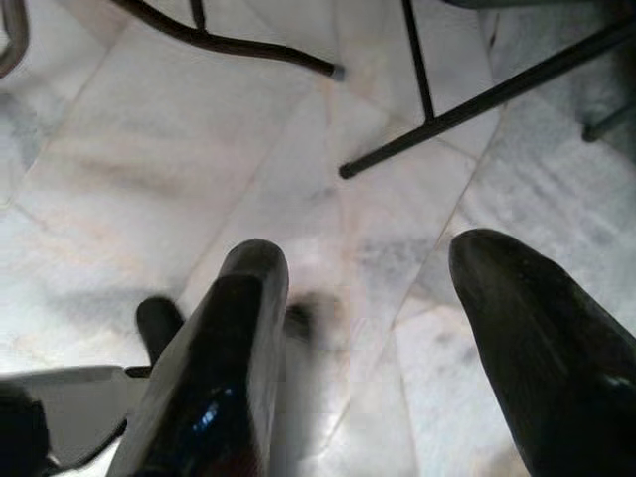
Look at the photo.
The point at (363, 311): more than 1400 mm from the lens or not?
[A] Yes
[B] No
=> [B]
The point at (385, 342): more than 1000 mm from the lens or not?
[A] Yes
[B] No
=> [B]
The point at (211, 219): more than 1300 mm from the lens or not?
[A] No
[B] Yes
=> [A]
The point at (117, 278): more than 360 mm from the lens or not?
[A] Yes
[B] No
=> [A]
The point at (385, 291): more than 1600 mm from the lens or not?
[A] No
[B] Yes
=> [A]
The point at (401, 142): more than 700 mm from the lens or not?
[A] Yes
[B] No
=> [B]
